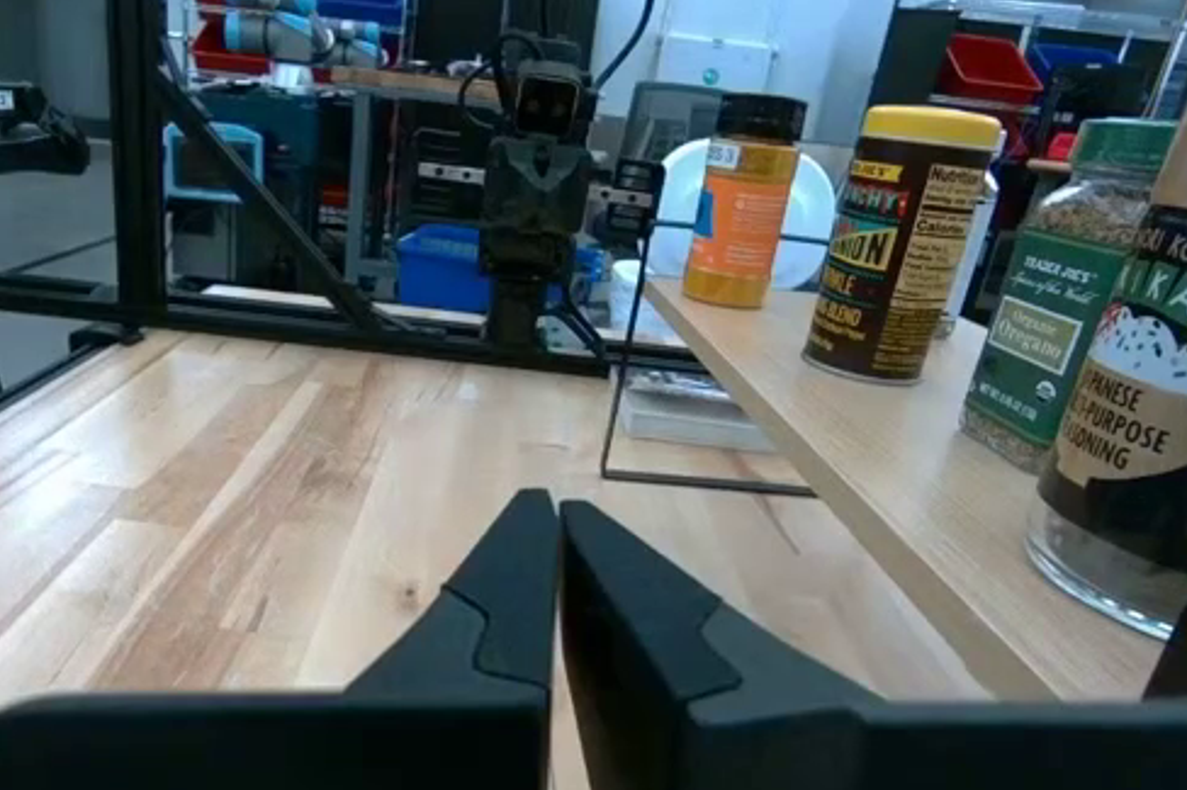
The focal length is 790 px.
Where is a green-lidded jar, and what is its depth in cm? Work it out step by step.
Pixel: (1081, 222)
Edges: (992, 445), (1127, 119)
Apparent span = sqrt((1127 - 992)**2 + (445 - 119)**2) = 353 px
Physical span ~ 10.6 cm
Depth = focal length * physical span / apparent span = 790 * 10.6 / 353 = 23.7 cm
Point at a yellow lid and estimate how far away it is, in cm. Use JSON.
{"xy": [957, 130], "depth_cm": 29.1}
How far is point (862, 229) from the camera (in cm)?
31.8
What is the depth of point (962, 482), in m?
0.239
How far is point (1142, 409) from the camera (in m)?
0.160
